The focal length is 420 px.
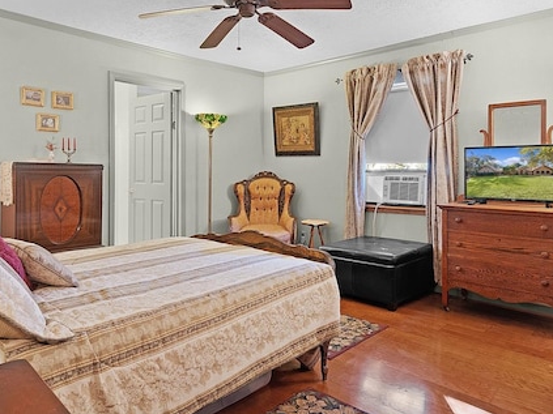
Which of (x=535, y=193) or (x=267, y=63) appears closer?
(x=535, y=193)

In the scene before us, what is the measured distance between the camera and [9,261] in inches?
67.7

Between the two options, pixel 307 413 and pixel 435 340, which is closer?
pixel 307 413

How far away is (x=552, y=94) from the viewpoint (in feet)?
11.9

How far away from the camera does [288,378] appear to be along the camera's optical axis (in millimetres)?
2567

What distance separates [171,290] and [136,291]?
0.51 feet

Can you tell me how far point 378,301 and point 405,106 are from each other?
2095 mm

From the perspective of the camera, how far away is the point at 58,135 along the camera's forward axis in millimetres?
3843

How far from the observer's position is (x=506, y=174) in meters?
3.66

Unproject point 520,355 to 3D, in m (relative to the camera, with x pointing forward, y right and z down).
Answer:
(2.96, 1.65, 1.00)

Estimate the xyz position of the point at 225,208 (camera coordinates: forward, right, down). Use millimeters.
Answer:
(5486, -679, 9)

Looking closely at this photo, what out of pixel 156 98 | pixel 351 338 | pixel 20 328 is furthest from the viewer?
pixel 156 98

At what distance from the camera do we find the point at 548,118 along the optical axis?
365cm

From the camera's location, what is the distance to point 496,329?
343 cm

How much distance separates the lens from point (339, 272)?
4195 mm

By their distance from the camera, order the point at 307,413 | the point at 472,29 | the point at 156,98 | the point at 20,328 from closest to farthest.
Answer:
the point at 20,328
the point at 307,413
the point at 472,29
the point at 156,98

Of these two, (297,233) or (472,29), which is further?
(297,233)

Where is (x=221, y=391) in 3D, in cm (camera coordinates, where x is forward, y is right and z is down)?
(189, -25, 81)

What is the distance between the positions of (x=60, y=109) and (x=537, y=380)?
4.28 meters

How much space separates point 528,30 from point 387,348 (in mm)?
2987

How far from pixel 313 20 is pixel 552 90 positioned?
7.04 feet

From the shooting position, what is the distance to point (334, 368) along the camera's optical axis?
107 inches

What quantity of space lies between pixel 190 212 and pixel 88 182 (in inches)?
61.2
